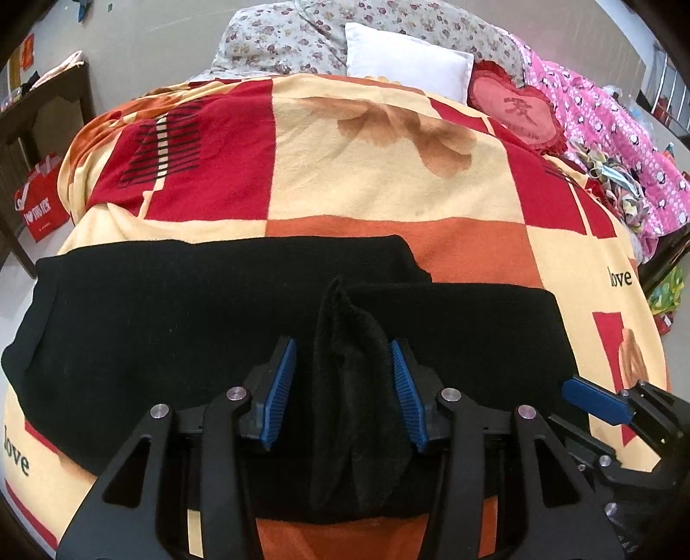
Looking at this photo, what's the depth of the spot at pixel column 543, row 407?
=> roughly 4.3 inches
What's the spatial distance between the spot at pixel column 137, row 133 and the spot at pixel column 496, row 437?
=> roughly 15.1 inches
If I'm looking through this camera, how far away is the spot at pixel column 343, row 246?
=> roughly 6.2 inches
